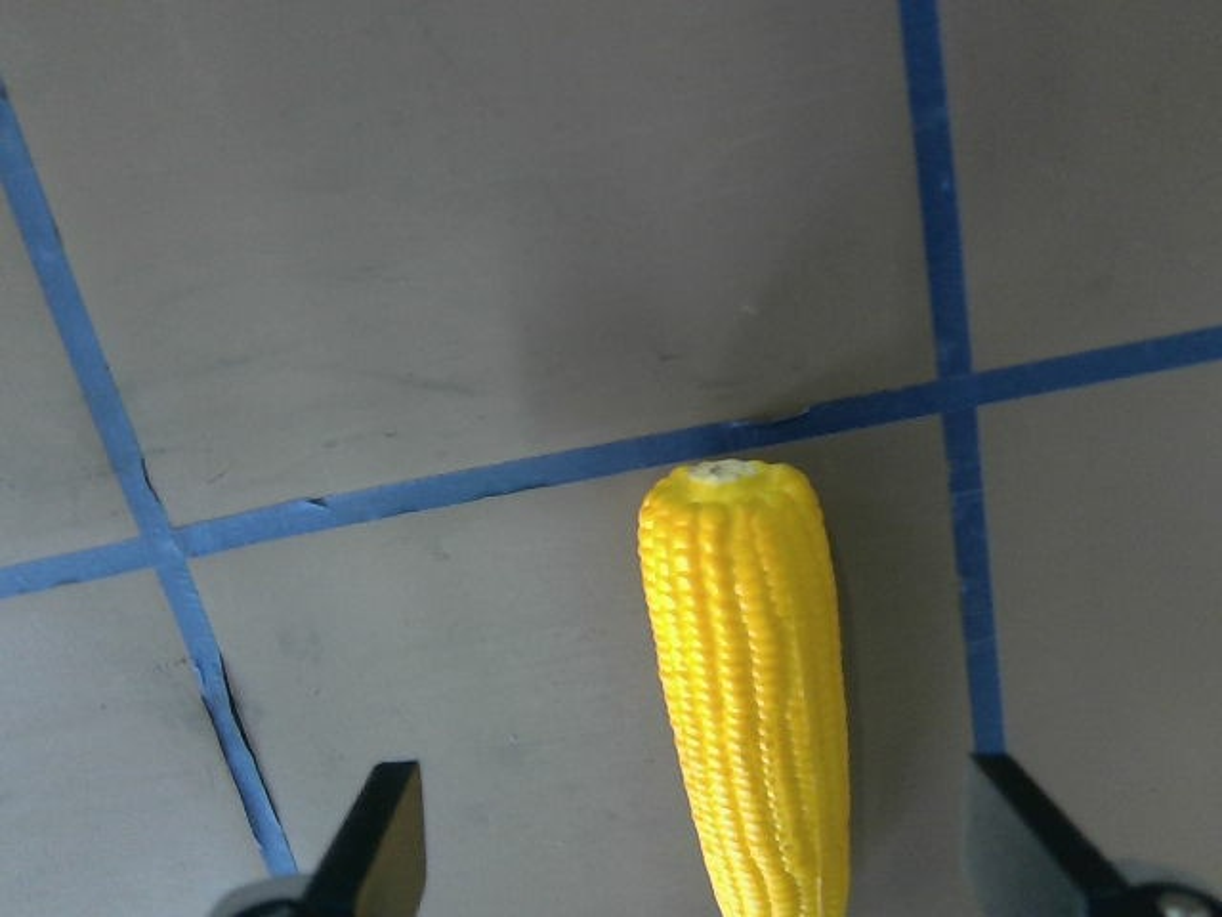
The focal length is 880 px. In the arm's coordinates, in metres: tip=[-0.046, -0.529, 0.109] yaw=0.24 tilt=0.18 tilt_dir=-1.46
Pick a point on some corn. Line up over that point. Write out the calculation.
Corn: pixel (736, 558)
Spot straight below the gripper: (670, 607)
Error right in the picture ≈ 0.016 m
Error up in the picture ≈ 0.015 m
Picture right, in the arm's axes = (cos(yaw), sin(yaw)) = (cos(0.24), sin(0.24)) = (0.971, 0.238)
Picture up, in the arm's axes = (-sin(yaw), cos(yaw)) = (-0.238, 0.971)
Move = error right · picture right + error up · picture up = 0.016 · (0.971, 0.238) + 0.015 · (-0.238, 0.971) = (0.012, 0.018) m
Goal = tip + move = (-0.046, -0.529) + (0.012, 0.018) = (-0.034, -0.511) m
Distance to move = √(0.012² + 0.018²) = 0.022 m
Lined up to begin with (within 0.02 m)? 0.022 ≥ 0.02, so no
